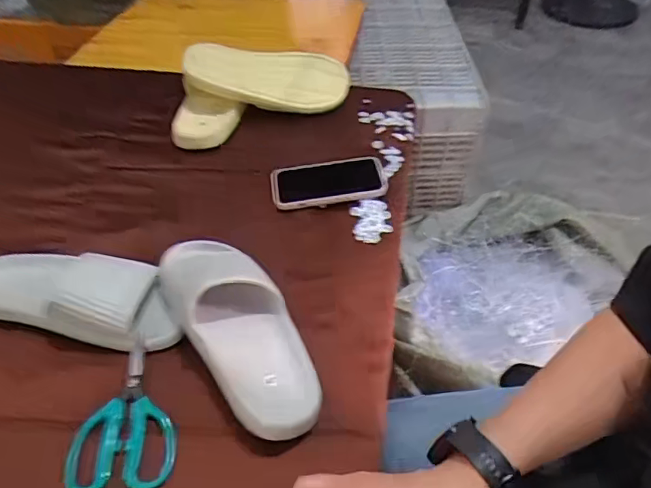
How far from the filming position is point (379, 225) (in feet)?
2.16

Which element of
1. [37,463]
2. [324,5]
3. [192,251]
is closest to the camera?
[37,463]

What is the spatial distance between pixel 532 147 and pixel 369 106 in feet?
3.57

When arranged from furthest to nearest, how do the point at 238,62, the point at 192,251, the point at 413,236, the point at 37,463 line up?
the point at 413,236 > the point at 238,62 > the point at 192,251 > the point at 37,463

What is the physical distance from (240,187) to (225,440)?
1.137 ft

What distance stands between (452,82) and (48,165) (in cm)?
76.9

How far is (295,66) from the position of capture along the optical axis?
31.78 inches

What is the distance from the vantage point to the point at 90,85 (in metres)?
0.88

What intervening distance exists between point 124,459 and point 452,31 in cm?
114.2

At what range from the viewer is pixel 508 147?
1.68 m

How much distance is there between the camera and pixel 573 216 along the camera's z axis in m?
1.15

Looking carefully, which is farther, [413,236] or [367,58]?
[367,58]

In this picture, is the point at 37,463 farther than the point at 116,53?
No

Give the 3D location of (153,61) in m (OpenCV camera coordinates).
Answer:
(-0.436, -0.463, 1.304)

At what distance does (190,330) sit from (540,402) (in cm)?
33.1

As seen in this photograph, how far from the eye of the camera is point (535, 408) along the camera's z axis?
37.3 centimetres

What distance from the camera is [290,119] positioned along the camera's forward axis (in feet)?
2.67

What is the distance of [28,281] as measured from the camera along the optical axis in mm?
568

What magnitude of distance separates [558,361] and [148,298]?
0.40m

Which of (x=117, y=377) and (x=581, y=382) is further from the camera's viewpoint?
(x=117, y=377)

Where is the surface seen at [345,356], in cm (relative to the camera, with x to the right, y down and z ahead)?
(2.1, 11.6, 53.3)

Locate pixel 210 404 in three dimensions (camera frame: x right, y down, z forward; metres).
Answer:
(-0.113, 0.158, 0.504)

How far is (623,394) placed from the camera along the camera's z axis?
364 mm
